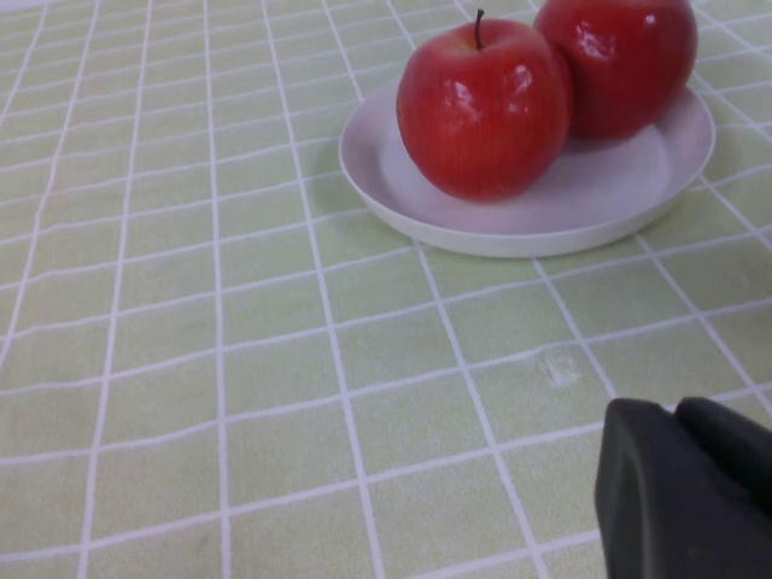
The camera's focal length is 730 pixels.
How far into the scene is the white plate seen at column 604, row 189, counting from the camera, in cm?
Approximately 35.3 cm

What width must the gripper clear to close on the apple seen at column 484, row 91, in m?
Approximately 0.077 m

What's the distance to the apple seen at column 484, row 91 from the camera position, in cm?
Approximately 30.2 cm

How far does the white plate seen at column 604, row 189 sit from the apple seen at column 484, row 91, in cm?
Approximately 8.9 cm

